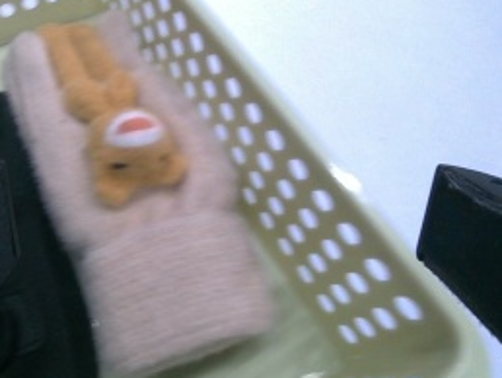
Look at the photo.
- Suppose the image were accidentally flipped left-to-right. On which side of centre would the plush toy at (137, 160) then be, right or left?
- Right
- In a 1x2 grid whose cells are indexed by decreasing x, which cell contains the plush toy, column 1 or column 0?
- Column 1
